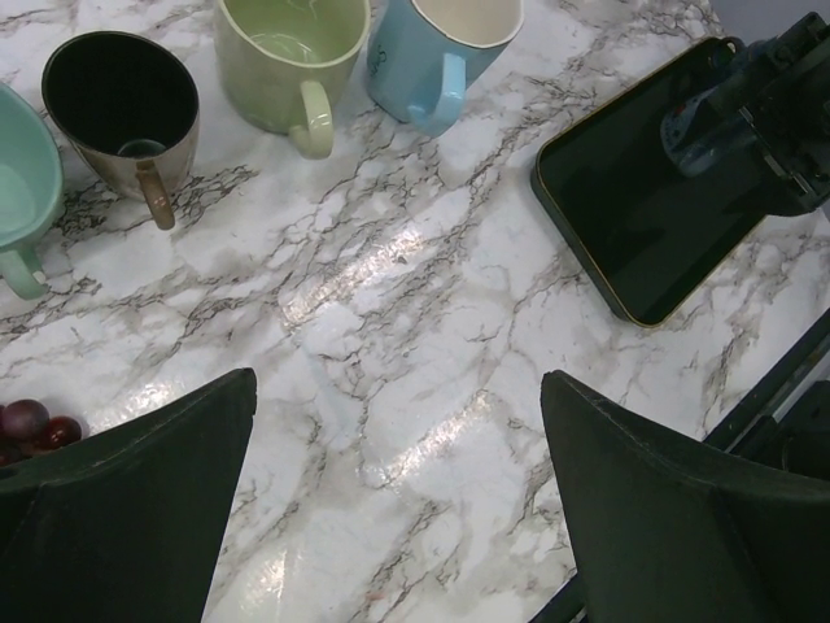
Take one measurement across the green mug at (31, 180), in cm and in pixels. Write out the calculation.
True span: about 9.4 cm
Opposite edges: (31, 108), (31, 297)
Apparent span = 297 - 108 = 189 px
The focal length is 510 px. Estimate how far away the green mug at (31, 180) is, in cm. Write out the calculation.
Distance from the camera = focal length * true span / apparent span = 510 * 9.4 / 189 = 25.4 cm
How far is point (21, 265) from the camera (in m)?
0.247
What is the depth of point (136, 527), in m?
0.087
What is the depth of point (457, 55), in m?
0.300
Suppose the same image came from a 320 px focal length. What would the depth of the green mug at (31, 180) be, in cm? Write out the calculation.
Distance from the camera = focal length * true span / apparent span = 320 * 9.4 / 189 = 15.9 cm
